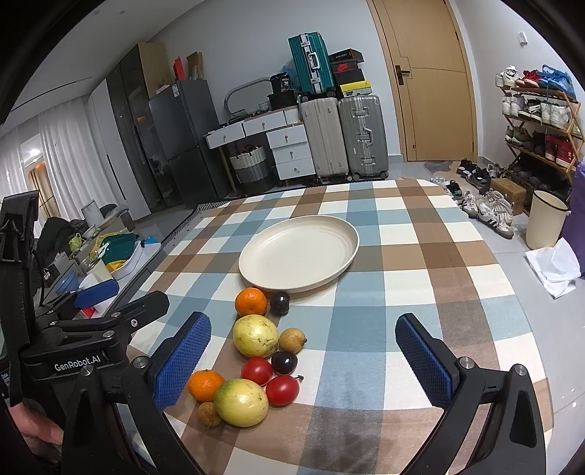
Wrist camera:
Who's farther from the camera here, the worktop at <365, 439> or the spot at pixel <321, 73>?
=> the spot at pixel <321, 73>
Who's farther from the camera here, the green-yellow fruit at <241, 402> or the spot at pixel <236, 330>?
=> the spot at pixel <236, 330>
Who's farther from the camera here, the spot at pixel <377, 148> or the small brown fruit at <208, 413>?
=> the spot at pixel <377, 148>
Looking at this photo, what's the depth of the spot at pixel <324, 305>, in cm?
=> 28.3 cm
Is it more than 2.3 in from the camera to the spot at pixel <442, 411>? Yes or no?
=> yes
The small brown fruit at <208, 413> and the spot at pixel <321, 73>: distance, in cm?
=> 203.3 cm
